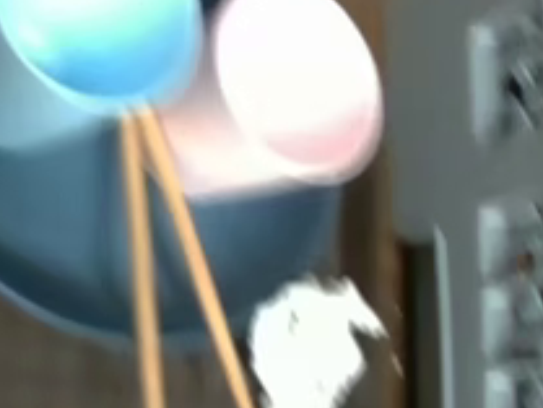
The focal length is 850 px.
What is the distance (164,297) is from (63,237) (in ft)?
0.158

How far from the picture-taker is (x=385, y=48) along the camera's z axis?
0.495 metres

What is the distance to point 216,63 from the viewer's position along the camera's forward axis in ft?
0.972

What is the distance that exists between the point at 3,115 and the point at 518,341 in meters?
0.255

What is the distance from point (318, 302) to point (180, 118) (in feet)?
0.316

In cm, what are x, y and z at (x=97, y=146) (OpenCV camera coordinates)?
(-7.4, -2.4, 35.8)

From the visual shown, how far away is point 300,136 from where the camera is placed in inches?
12.91

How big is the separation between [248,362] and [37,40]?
164mm

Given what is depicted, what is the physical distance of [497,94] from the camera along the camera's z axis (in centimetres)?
43.8

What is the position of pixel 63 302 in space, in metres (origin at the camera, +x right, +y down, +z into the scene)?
(-0.080, 0.038, 0.317)

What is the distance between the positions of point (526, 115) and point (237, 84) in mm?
173

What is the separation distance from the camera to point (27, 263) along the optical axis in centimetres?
32.5

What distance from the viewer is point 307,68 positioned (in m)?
0.342

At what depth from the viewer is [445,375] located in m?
0.417

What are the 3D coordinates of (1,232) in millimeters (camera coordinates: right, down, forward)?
(-106, 11, 322)

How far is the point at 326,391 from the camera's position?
376mm

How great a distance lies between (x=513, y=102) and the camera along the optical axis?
42.9 cm

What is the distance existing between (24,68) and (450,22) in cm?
27.6
